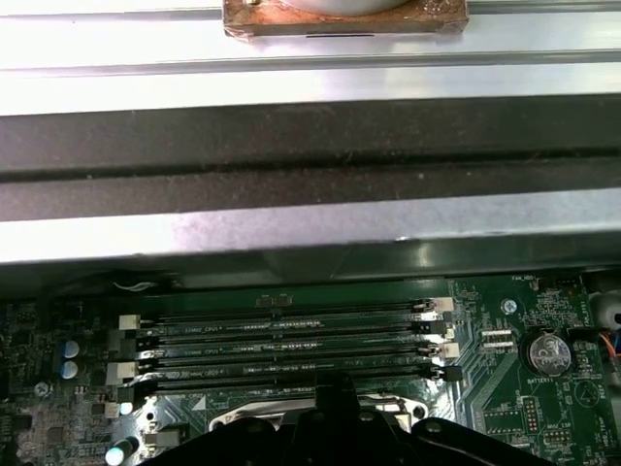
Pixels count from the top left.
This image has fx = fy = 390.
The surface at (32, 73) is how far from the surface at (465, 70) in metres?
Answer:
0.273 m
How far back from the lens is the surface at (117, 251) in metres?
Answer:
0.046 m
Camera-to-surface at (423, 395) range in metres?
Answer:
0.183 m
